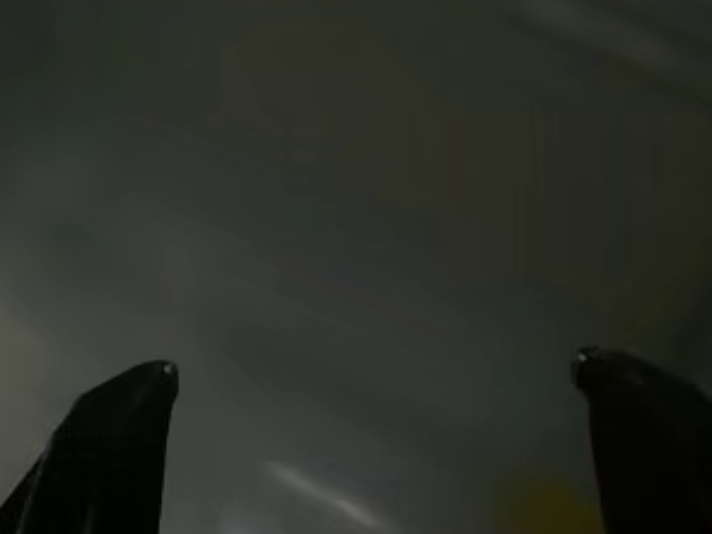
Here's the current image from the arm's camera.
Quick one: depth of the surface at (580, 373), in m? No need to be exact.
approx. 0.11 metres
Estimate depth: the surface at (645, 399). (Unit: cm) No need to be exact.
approx. 9 centimetres
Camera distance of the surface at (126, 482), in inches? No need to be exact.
approx. 3 inches
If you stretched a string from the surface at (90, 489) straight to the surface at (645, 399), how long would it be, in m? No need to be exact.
approx. 0.05 metres
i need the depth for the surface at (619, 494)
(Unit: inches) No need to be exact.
approx. 4 inches
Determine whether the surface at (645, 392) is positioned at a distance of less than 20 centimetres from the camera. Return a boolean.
true
